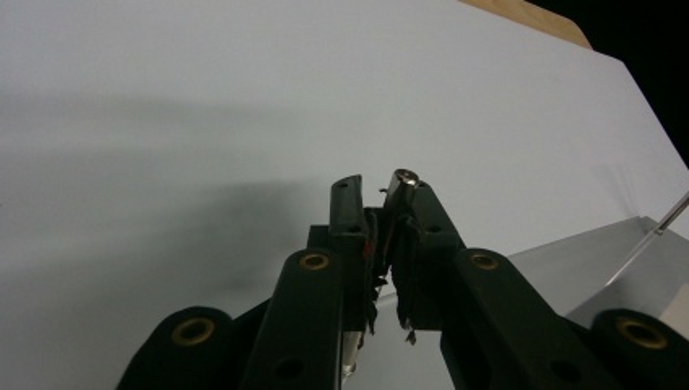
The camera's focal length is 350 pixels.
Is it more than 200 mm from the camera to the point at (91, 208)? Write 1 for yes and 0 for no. 0
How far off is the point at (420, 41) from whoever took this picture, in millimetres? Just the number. 226
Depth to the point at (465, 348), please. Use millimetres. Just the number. 67
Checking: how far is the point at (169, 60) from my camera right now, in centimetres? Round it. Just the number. 13
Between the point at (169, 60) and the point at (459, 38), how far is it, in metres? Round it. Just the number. 0.20
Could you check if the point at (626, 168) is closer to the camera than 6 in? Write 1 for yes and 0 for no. 0
